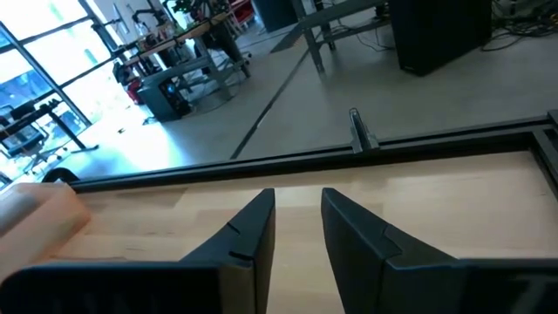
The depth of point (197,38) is 314 cm.
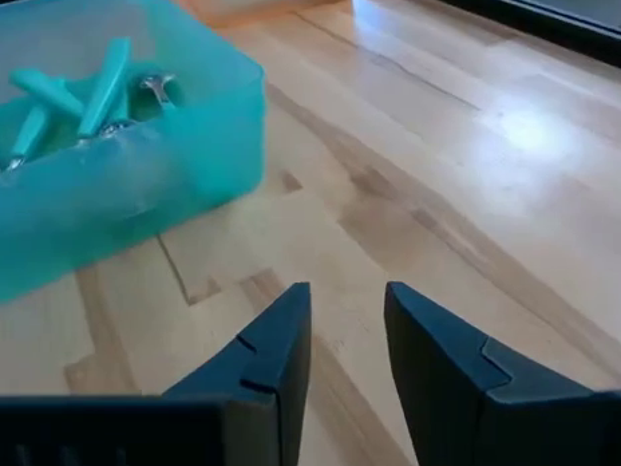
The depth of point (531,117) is 29 cm.
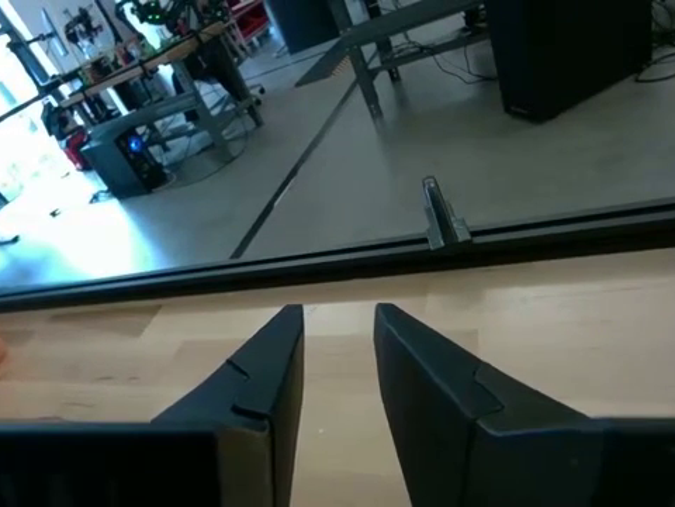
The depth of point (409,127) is 257 cm.
